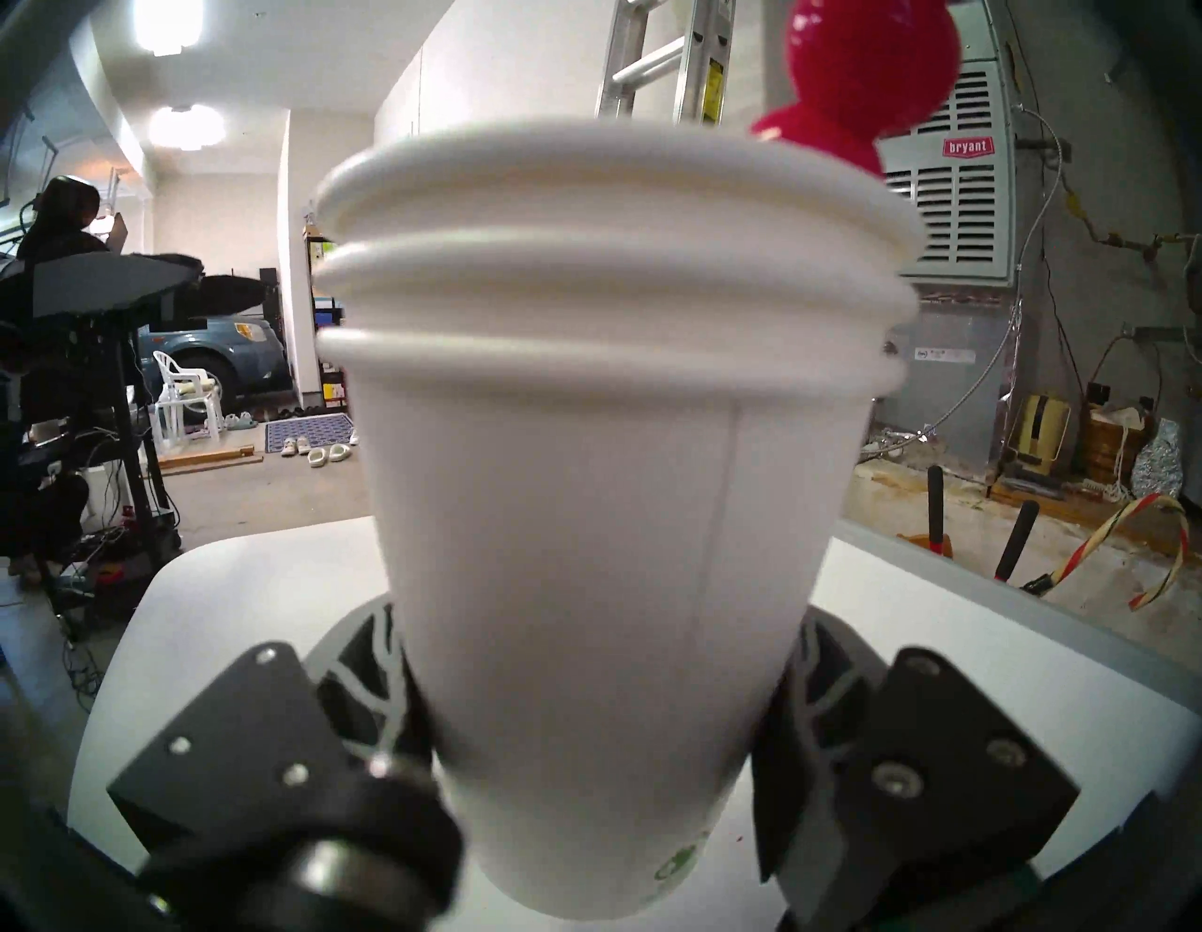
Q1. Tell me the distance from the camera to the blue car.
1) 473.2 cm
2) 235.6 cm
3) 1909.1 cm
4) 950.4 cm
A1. 1

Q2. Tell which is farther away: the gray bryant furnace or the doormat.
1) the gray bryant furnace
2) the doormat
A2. 2

